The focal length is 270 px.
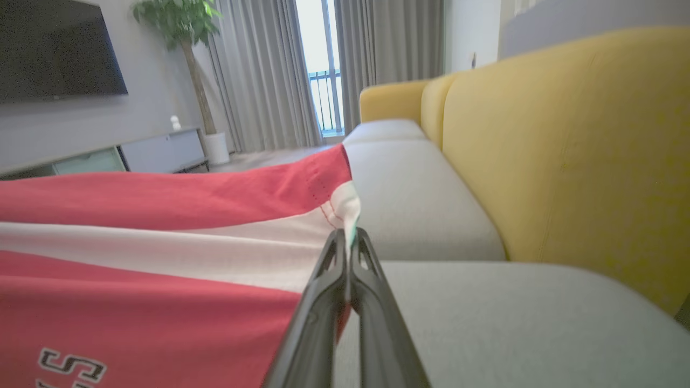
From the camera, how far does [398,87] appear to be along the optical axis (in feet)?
8.242

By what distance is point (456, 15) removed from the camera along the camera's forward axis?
230.2 centimetres

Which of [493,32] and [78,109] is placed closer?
[493,32]

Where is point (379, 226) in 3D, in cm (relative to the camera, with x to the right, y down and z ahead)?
(7.4, 2.4, 57.6)

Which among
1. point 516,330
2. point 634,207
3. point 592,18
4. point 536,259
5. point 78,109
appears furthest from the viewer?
point 78,109

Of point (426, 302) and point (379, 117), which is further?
point (379, 117)

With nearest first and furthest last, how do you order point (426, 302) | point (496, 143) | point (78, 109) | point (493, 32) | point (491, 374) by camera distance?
point (491, 374) < point (426, 302) < point (496, 143) < point (493, 32) < point (78, 109)

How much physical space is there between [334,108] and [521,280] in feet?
12.086

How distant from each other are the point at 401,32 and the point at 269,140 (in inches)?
86.03

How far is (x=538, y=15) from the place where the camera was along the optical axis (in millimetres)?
982

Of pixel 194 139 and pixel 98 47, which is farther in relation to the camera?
pixel 194 139

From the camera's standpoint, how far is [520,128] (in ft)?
1.654

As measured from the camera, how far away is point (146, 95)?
103.15 inches

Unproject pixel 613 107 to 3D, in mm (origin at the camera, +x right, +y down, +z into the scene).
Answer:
(377, -152, 353)

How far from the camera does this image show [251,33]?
332.5 cm

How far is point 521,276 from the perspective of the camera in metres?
0.362

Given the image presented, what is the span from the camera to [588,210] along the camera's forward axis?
41.1cm

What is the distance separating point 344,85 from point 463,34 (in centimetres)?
160.2

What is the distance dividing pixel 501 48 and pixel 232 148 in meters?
3.545

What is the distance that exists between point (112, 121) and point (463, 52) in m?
3.088

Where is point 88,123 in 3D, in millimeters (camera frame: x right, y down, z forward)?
(-2109, -757, 2098)

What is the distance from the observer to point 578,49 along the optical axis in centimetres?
39.9

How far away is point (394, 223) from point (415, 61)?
325.9 cm
